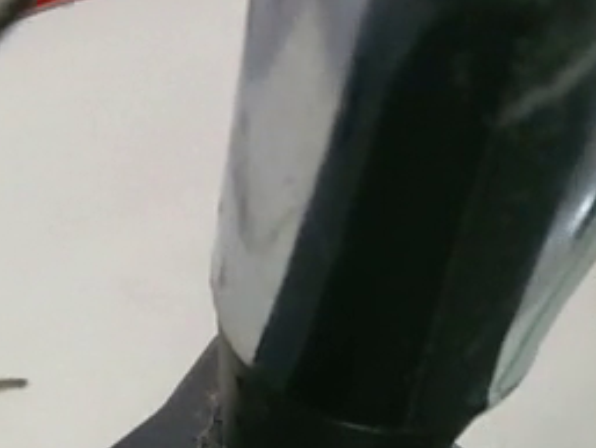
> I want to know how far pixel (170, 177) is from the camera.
54 centimetres
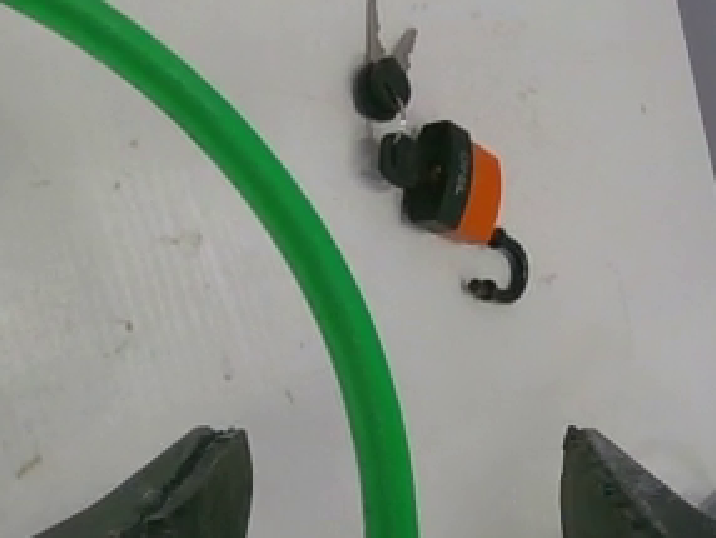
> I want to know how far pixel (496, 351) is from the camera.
46 centimetres
